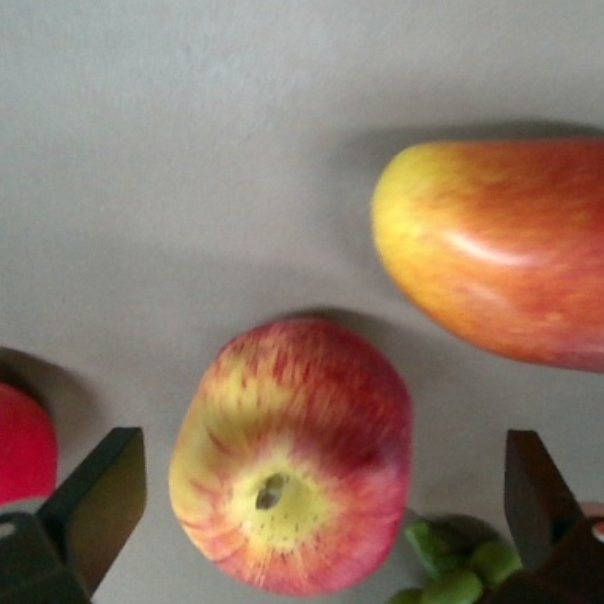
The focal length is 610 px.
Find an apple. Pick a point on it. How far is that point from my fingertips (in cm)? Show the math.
Where the fingertips would meet: at (324, 463), depth ≈ 16.4 cm
Apple: at (292, 477), depth ≈ 15.8 cm
Ahead = object depth - fingertip depth = 15.8 - 16.4 = -0.6 cm
Right of the fingertips ≈ -0.8 cm
Down from the fingertips ≈ 0.1 cm
Total distance = sqrt(ahead^2 + right^2 + down^2) = sqrt((-0.6)^2 + (-0.8)^2 + 0.1^2) = 1.0 cm
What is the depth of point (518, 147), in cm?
16.3
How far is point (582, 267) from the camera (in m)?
0.146
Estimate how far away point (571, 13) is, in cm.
18.3
